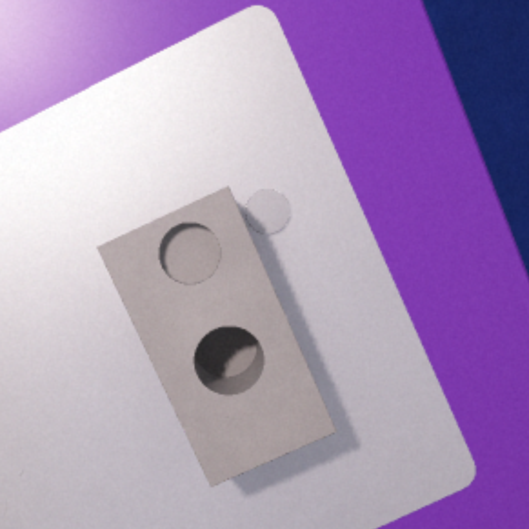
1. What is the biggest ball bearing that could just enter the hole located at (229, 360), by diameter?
~34 millimeters
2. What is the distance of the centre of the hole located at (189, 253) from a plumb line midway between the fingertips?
~49 millimeters
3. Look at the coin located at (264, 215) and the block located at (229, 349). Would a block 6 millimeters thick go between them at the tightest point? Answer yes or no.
no
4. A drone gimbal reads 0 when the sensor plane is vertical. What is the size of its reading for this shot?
~83 deg
